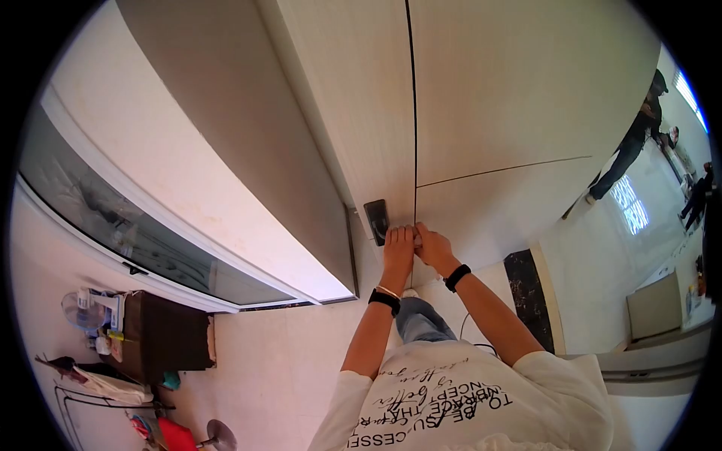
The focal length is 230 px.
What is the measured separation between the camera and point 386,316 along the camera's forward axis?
0.436 m

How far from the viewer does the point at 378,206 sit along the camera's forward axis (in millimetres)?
561

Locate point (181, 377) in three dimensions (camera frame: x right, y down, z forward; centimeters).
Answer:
(-198.6, 142.3, 157.9)

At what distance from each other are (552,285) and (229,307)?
106.59 inches

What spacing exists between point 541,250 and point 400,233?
61.69 inches

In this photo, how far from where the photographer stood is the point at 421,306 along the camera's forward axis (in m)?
1.358

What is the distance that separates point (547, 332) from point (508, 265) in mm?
638

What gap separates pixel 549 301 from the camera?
52.77 inches

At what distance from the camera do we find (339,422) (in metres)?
0.246

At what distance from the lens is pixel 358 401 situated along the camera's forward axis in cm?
28.0

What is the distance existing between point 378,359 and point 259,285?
149.1 centimetres

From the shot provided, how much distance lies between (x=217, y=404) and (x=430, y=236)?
2.353 metres

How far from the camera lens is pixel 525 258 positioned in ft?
5.147

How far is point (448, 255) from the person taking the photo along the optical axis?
0.531m

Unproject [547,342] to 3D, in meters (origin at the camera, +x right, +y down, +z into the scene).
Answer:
(1.350, 0.730, 1.231)

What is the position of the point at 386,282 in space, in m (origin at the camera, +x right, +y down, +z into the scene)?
(0.040, 0.079, 0.486)

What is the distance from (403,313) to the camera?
4.799ft

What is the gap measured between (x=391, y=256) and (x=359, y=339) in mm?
214
